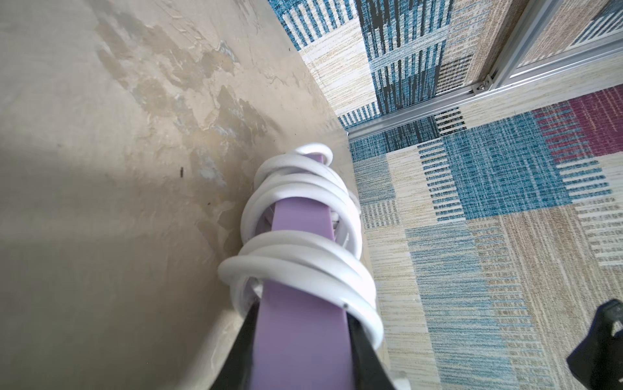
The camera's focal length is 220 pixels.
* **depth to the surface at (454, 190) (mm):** 564
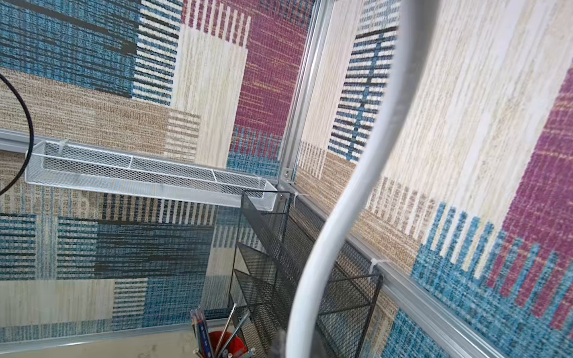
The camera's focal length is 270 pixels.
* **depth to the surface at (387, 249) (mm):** 419
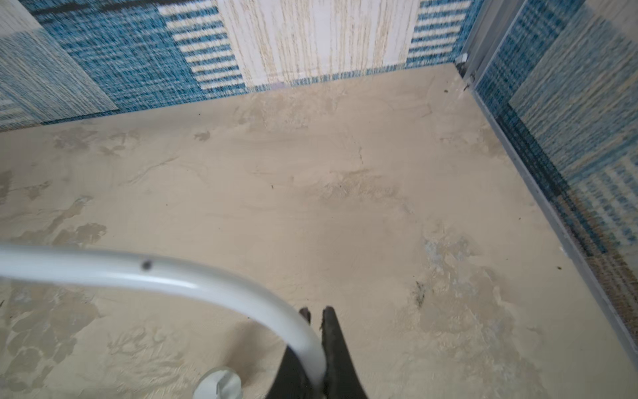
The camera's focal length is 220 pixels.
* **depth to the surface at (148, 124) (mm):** 330
